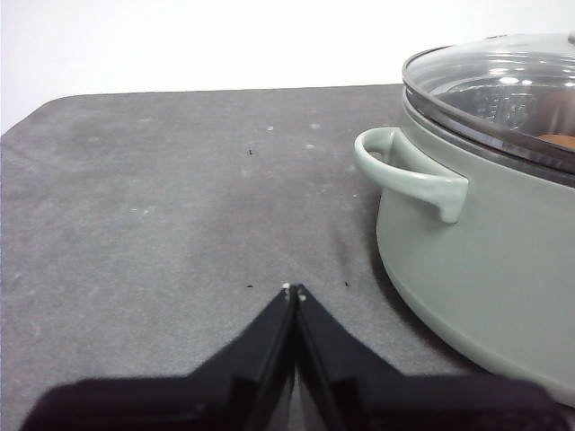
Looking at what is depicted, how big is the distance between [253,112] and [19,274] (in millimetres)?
401

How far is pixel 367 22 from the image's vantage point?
69.5 cm

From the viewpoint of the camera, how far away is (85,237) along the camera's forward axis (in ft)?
1.15

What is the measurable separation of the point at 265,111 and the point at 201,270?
37.1 centimetres

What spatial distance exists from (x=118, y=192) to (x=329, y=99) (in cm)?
39.2

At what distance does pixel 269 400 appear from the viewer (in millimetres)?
84

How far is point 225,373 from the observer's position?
0.08 meters

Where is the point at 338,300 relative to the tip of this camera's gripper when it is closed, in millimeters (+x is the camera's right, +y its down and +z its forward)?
(31, 33, 158)

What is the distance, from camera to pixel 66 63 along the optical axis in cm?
66.9

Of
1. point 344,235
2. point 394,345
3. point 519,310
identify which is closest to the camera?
point 519,310

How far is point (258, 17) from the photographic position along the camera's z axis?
672 mm

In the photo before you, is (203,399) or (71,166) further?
(71,166)

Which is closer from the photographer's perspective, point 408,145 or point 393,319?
point 408,145

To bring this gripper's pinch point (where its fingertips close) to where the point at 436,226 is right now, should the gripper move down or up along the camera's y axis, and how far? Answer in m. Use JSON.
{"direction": "up", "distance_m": 0.021}

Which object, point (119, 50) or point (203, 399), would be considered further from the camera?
point (119, 50)

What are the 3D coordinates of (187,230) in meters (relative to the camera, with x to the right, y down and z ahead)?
(-0.094, 0.013, 0.361)

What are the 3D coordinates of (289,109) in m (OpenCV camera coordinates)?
(-0.007, -0.167, 0.637)

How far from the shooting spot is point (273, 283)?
0.30 m

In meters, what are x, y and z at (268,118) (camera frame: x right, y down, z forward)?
(-0.038, -0.144, 0.602)

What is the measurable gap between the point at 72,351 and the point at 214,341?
8.6cm

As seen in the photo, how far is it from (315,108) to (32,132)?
401mm

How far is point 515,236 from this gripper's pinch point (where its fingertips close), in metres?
0.11

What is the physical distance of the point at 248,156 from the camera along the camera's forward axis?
48.9 centimetres

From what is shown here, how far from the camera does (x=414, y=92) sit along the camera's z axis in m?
0.22

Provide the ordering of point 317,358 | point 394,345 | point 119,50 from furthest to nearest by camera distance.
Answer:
point 119,50, point 394,345, point 317,358

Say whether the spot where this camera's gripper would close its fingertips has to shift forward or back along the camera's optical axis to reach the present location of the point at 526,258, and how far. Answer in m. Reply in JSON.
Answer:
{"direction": "forward", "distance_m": 0.048}

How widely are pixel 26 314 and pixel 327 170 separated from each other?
311 millimetres
